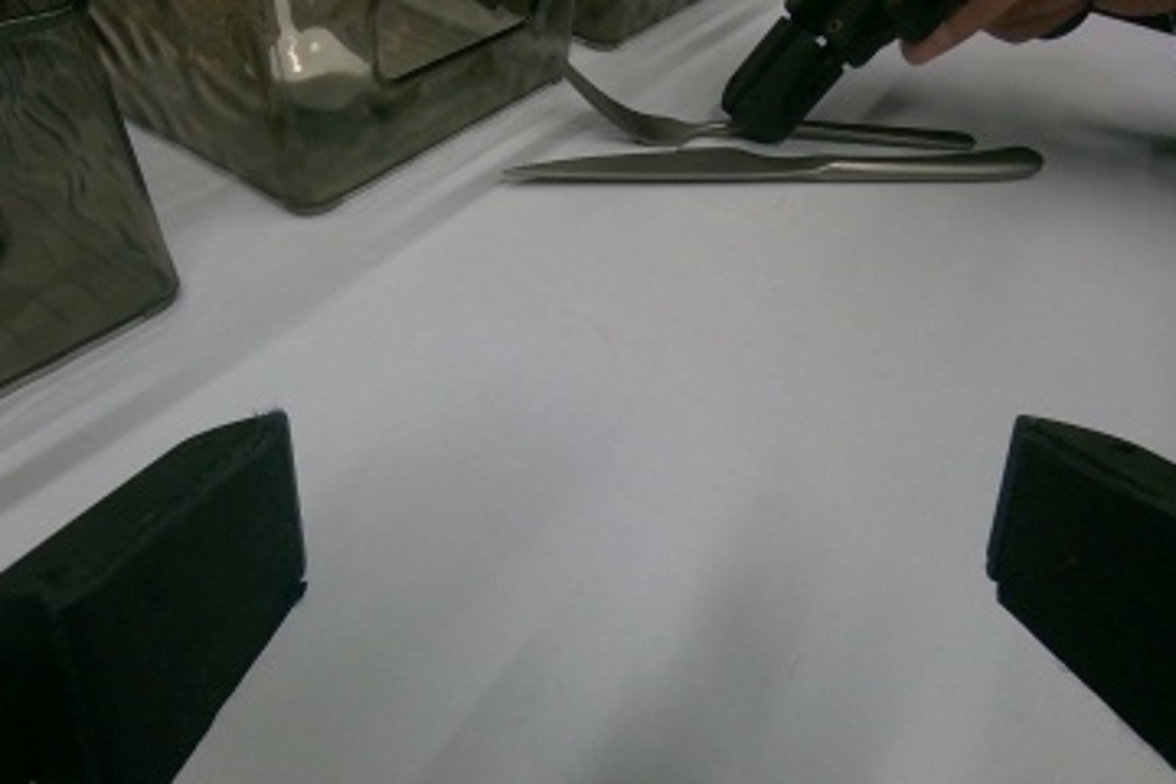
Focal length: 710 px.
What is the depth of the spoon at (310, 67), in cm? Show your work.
True size ≈ 2.7 cm
Endpoints: (278, 40), (351, 100)
Size in pixels = √((351 - 278)² + (100 - 40)²) = 94 px
Depth = focal length × true size / size in pixels = 710 × 2.7 / 94 = 20.4 cm
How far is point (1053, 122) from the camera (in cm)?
34.0
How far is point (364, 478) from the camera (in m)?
0.170
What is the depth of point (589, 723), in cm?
13.9
